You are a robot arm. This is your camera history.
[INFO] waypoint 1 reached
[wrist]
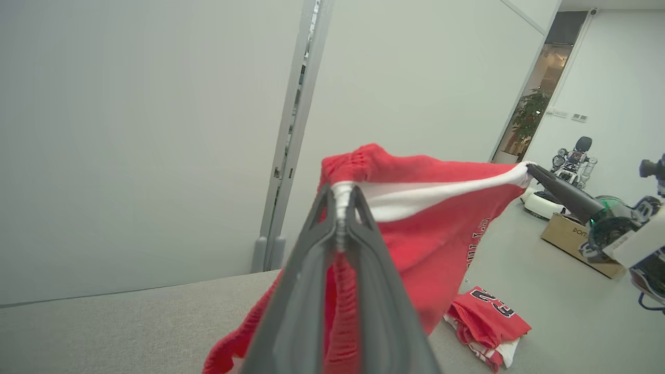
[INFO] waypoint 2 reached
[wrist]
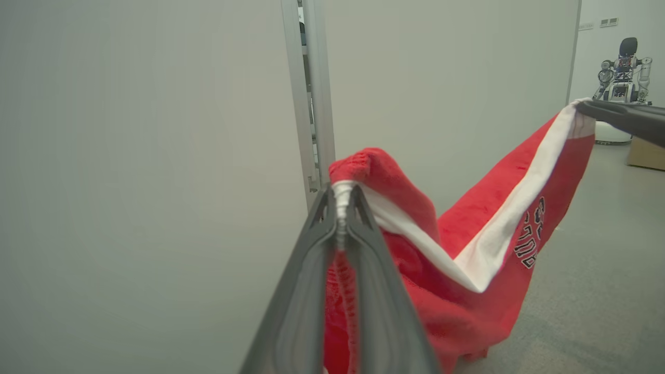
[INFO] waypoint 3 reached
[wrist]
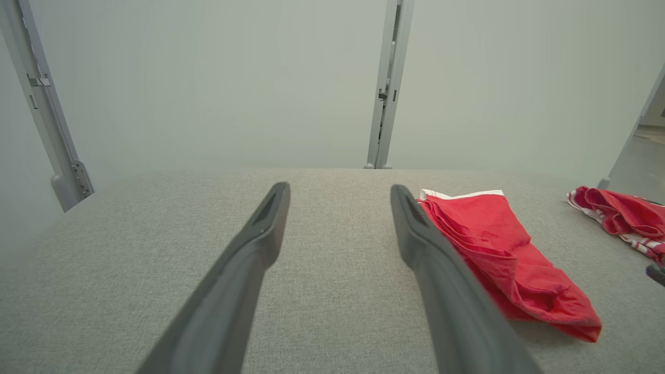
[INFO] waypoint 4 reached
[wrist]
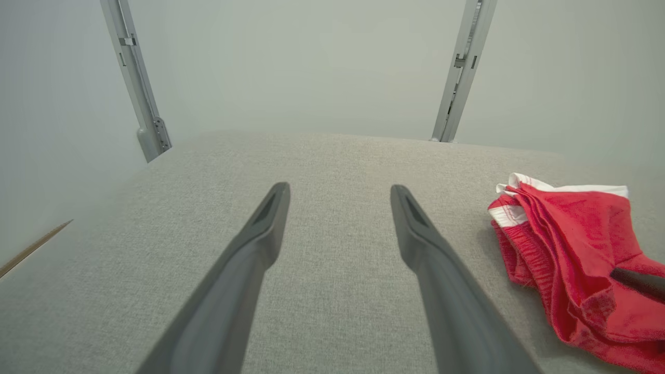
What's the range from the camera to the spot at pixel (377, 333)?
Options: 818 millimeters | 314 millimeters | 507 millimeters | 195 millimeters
195 millimeters
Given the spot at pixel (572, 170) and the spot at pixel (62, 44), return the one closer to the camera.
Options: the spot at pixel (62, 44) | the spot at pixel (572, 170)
the spot at pixel (572, 170)
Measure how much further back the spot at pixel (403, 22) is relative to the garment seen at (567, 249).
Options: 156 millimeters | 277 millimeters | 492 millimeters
492 millimeters
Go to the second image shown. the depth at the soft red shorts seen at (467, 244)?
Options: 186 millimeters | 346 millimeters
186 millimeters
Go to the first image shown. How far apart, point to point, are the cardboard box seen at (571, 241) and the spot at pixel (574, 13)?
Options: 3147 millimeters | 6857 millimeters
3147 millimeters
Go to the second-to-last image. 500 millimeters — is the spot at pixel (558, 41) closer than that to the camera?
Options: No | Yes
No
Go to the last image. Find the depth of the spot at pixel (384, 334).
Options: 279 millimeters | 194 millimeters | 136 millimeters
194 millimeters
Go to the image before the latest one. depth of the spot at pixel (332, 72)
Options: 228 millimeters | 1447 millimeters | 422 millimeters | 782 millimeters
782 millimeters
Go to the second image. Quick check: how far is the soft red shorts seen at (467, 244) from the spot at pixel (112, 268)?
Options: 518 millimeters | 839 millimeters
518 millimeters
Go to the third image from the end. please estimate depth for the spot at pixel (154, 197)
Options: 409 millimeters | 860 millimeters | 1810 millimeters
409 millimeters
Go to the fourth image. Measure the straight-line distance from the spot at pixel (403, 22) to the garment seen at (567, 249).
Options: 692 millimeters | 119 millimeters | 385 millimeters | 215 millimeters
692 millimeters
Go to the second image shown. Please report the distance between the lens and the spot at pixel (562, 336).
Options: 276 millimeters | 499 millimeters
276 millimeters
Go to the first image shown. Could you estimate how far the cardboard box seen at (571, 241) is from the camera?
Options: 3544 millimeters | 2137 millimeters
2137 millimeters
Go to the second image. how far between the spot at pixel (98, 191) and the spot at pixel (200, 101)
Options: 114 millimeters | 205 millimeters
205 millimeters
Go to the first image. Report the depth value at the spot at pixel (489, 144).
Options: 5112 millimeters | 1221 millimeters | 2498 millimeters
1221 millimeters
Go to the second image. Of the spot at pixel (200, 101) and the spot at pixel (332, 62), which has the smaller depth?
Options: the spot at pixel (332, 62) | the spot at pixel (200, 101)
the spot at pixel (200, 101)
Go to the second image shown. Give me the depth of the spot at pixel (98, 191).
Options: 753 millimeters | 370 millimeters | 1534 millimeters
370 millimeters
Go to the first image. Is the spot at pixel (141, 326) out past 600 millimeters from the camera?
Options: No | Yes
No
